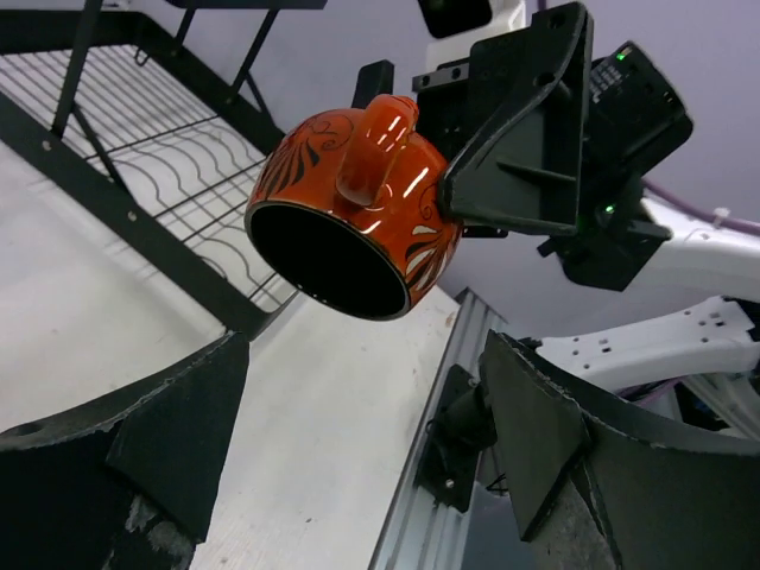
Suppose a haze effect is added that grows stronger toward the bottom of the picture; which of the orange mug or the handle looks hazier?
the orange mug
If someone claimed the orange mug is larger than the handle, would they be in error?
no
Could the robot's hand less easily wrap fully around the handle than around the orange mug?
no
Scanning the photo bottom row first and moving up, which gets encountered later, the handle or the orange mug?
the handle
